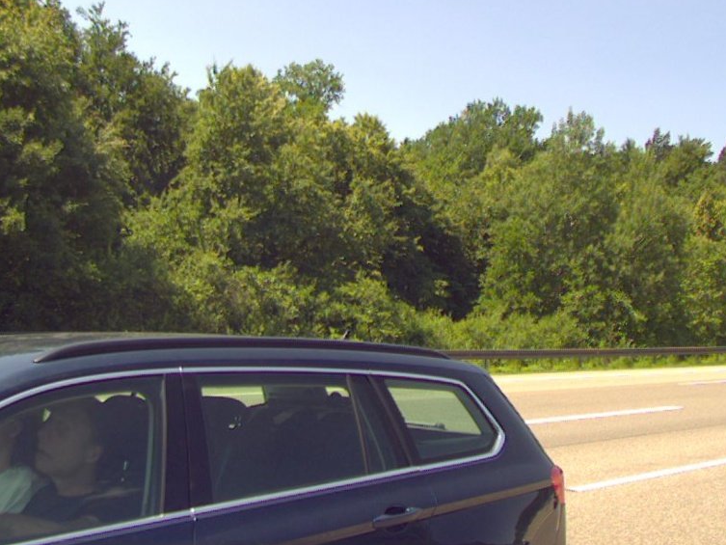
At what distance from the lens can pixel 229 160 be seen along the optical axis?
117 feet

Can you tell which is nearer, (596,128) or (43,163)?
(43,163)

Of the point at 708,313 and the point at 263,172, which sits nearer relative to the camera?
the point at 263,172

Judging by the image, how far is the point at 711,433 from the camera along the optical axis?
14.2 metres

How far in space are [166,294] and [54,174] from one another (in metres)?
5.24

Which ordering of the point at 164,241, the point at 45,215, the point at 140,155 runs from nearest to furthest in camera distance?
the point at 45,215 → the point at 164,241 → the point at 140,155

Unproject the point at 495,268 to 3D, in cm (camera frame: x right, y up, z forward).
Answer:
(668, 17, 5085)

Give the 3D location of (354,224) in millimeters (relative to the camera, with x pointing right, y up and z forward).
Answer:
(-427, 1775, 37368)

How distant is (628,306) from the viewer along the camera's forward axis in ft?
163

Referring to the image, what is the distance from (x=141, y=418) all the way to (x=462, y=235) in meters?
56.9

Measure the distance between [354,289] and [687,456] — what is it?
2401cm

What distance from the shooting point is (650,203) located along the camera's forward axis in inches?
1952

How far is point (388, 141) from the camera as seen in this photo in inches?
2203

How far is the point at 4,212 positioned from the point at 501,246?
31.3 metres

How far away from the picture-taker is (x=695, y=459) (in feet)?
37.0

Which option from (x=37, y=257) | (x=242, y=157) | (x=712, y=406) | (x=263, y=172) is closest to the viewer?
(x=712, y=406)

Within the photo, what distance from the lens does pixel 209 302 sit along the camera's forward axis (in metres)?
30.7

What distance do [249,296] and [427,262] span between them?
2577 centimetres

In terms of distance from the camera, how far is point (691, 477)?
9.84m

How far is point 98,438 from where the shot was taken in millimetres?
3940

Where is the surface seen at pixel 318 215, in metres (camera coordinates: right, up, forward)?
(-1.86, 2.19, 38.83)

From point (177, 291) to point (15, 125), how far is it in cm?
681
